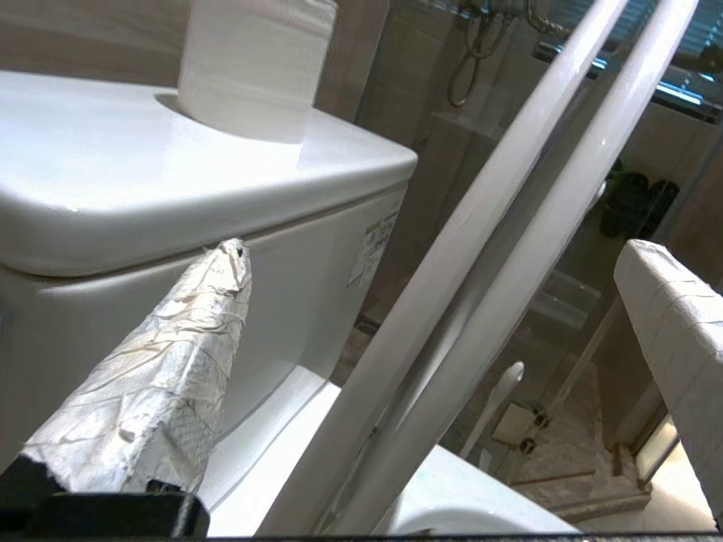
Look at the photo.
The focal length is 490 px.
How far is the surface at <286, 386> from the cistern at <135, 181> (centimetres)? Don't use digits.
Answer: thirty centimetres
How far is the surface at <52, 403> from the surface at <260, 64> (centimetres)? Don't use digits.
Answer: twenty-three centimetres
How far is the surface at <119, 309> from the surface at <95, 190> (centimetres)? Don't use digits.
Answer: five centimetres
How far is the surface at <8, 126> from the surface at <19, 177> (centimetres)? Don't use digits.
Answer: five centimetres
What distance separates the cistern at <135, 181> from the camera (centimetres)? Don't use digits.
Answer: twenty centimetres
